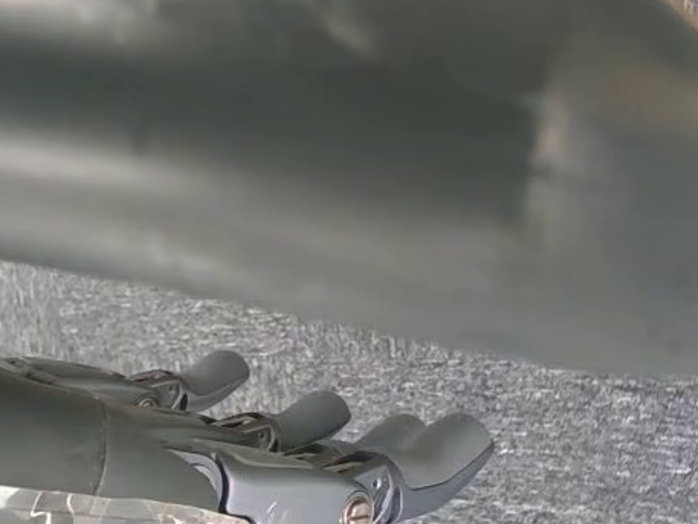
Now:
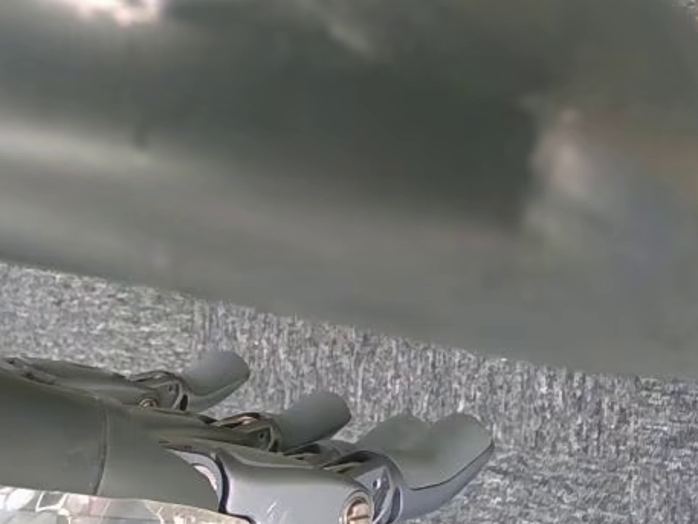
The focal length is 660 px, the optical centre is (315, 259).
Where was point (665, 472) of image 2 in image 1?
out of view
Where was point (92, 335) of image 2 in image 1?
[193, 314]
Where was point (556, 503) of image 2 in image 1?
[696, 414]
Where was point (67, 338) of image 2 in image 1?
[171, 321]
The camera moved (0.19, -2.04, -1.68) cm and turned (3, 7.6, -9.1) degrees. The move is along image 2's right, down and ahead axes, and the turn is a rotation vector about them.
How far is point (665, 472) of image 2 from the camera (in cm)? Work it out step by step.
Match in image 1: out of view, so can't triangulate
Depth by eye ≈ 64.5 cm
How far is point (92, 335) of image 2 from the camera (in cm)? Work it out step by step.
Match in image 1: (193, 314)
Lens distortion: small
Without the rotation = (193, 314) rotated by (-3, -7.6, 9.1) degrees = (89, 323)
Disparity in y = 323 − 335 = -12 px
Pixels from centre = 323 − 259 = 64 px
Depth = (focal length × move down − pixels from centre × move ahead) / disparity = (660 × (-2.04) − 64 × (-1.68)) / (-12) = (-1346.4 − (-107.52)) / (-12) = -1238.88 / (-12) = 103.2 cm
